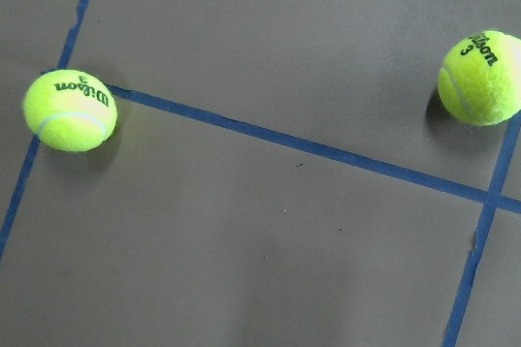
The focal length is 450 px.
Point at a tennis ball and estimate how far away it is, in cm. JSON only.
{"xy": [70, 108], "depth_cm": 34.9}
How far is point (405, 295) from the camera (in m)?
0.367
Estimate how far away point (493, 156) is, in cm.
36.6
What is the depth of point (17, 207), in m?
0.415
